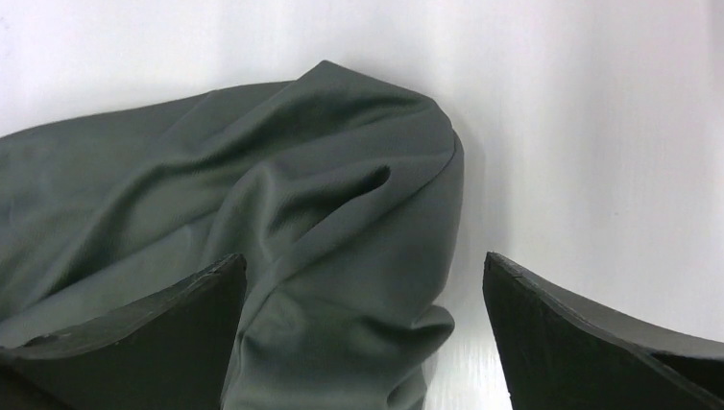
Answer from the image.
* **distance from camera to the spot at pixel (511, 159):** 20.0 cm
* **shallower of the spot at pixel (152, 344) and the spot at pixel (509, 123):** The spot at pixel (152, 344)
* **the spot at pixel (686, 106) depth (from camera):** 19.2 cm
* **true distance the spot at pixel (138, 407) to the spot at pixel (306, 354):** 10.1 cm
